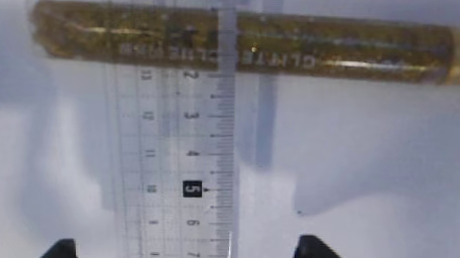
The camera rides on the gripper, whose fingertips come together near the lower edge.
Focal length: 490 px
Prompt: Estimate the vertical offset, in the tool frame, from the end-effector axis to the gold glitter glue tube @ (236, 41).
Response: Up: 1.9 inches

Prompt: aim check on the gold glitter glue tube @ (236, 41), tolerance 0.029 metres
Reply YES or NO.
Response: NO

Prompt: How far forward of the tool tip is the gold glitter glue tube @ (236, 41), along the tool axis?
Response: Approximately 0.7 inches

